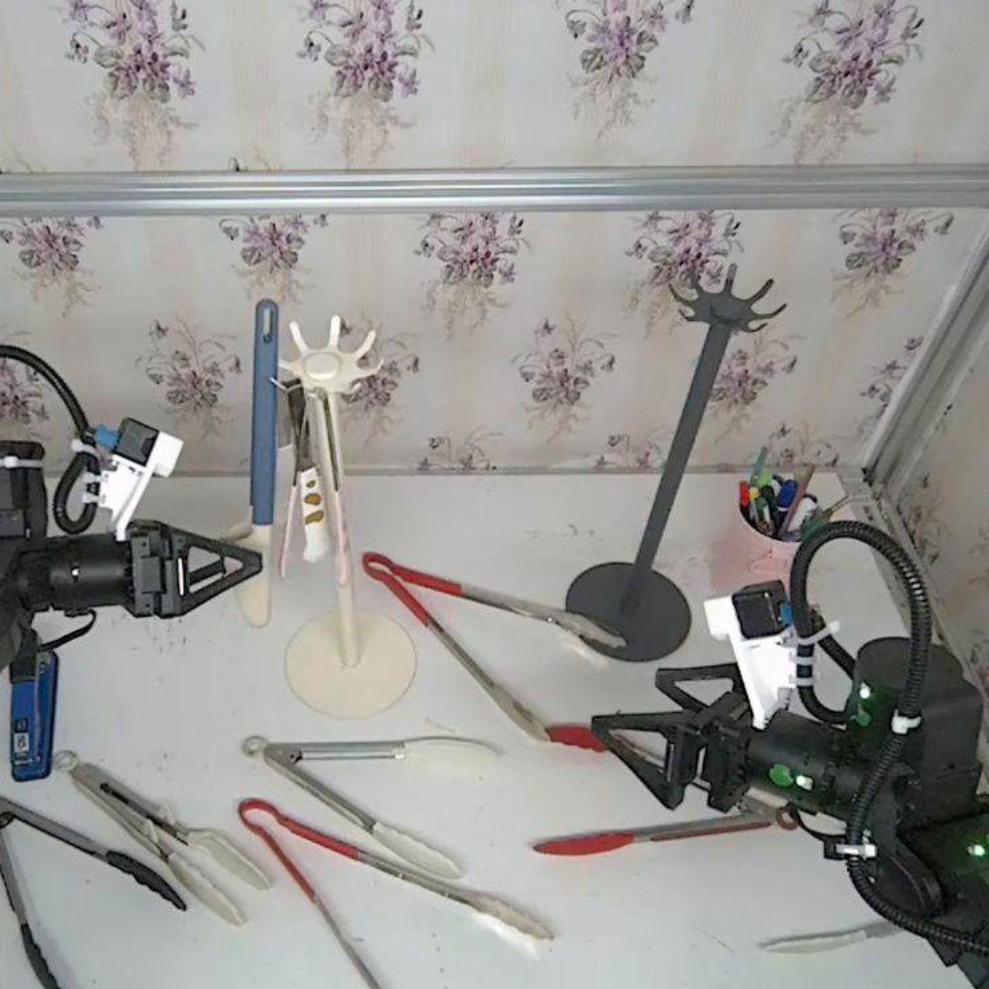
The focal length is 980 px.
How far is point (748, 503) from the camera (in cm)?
105.6
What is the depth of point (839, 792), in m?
0.614
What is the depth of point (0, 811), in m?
0.926
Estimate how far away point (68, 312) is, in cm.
109.8
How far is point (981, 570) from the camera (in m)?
1.103
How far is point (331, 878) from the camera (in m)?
0.906
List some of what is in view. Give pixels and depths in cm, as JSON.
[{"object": "pink pen cup", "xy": [771, 505], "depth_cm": 104.6}, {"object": "black tipped steel tongs", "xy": [2, 806], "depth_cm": 92.7}, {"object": "dark grey utensil rack stand", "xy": [631, 610], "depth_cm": 108.5}]
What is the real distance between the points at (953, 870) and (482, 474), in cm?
80.7
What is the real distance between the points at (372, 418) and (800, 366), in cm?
52.0
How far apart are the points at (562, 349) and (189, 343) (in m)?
0.438
